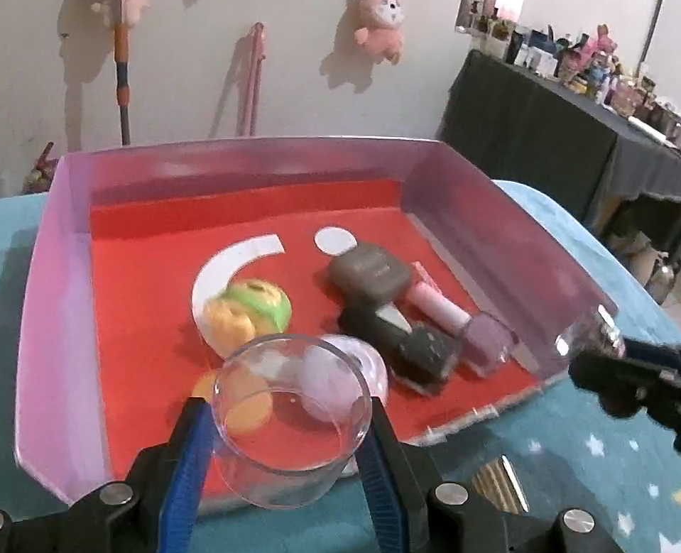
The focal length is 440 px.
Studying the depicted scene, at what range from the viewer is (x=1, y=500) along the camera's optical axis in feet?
0.446

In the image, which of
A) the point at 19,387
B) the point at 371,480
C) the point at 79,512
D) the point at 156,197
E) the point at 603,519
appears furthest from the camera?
the point at 156,197

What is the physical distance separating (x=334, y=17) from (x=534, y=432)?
126.4 centimetres

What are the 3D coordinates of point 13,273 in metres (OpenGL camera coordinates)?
(-0.223, 0.005, -0.241)

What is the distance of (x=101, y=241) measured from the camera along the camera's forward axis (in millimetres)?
277

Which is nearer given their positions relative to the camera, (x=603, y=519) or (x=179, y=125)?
(x=603, y=519)

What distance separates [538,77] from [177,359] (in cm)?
153.8

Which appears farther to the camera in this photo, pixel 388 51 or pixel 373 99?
pixel 373 99

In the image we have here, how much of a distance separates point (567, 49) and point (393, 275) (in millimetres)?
1661

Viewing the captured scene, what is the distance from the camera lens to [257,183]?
0.323 meters

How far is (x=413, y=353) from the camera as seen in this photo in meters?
0.241

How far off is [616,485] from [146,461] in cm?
27.6

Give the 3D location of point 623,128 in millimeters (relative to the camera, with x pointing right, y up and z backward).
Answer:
(882, 454, -1087)

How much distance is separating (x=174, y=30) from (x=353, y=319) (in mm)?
1097

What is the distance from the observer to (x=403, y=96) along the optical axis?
1.435 m

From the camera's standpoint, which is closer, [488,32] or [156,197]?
[156,197]

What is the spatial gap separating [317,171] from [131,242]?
15.3 cm

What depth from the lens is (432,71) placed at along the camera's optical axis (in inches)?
55.38

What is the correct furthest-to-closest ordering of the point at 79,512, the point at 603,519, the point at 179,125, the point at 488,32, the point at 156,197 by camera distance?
1. the point at 488,32
2. the point at 179,125
3. the point at 156,197
4. the point at 603,519
5. the point at 79,512

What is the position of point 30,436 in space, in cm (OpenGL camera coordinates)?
(-10.2, -5.3, -11.2)

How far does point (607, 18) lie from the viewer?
1506mm

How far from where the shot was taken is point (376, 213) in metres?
0.372

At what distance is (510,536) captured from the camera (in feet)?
0.222
